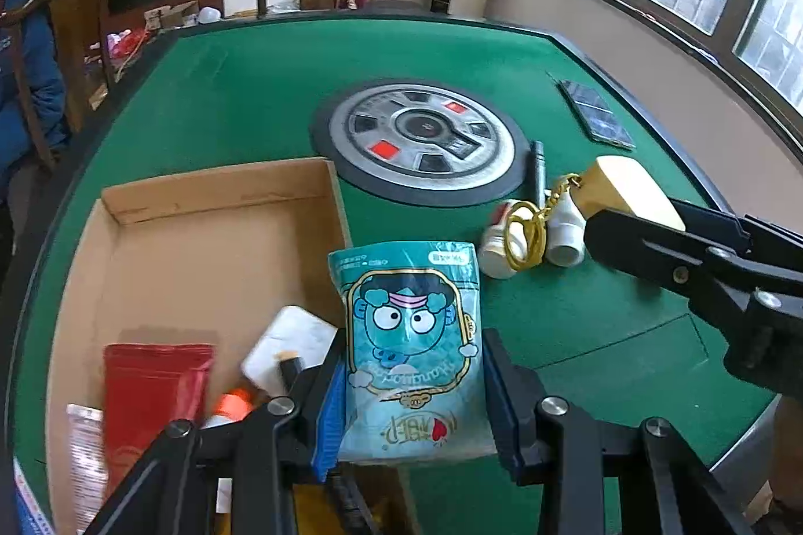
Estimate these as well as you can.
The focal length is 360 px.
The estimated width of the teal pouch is 4 cm.
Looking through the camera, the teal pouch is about 10 cm away.
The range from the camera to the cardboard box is 24 cm.
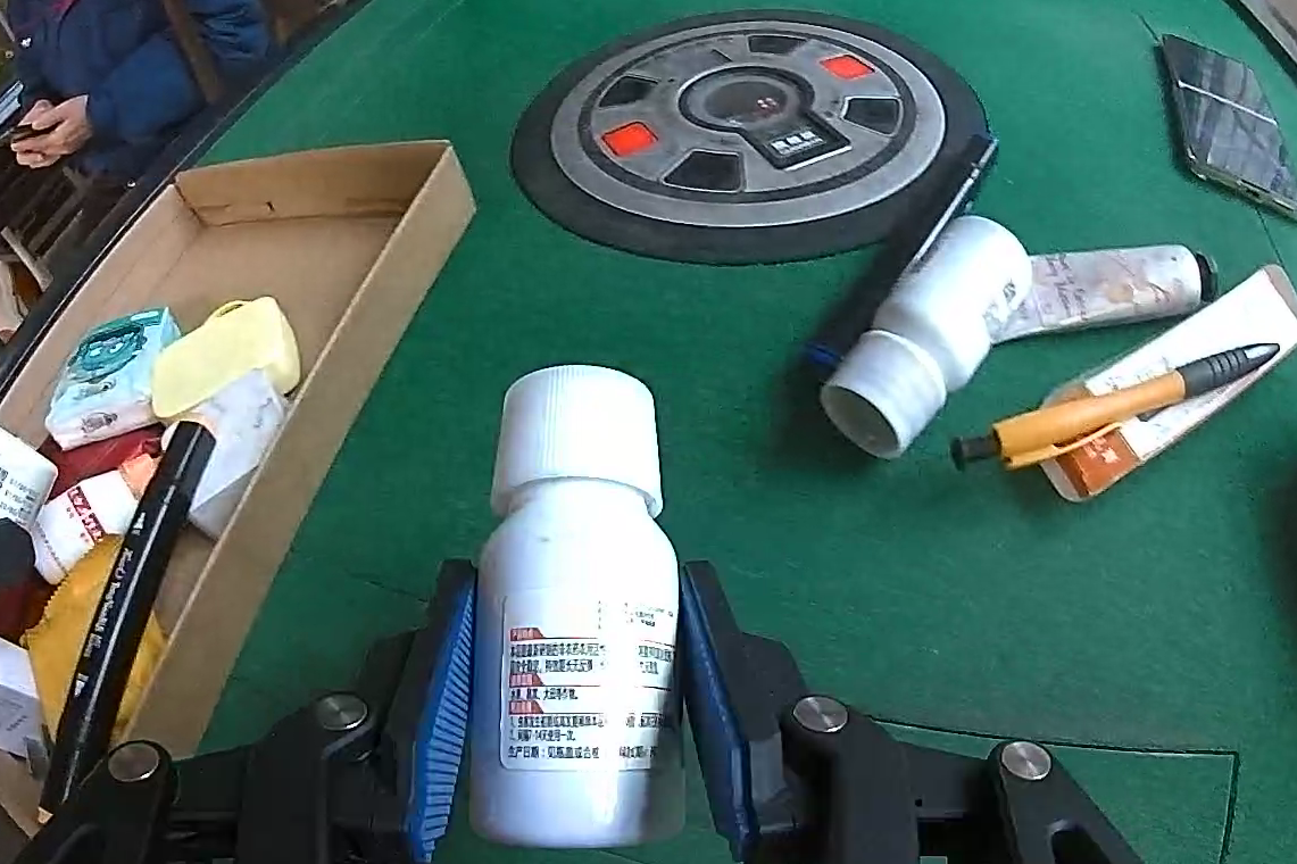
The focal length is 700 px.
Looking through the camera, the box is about 31 cm away.
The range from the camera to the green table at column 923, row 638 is 15 cm.
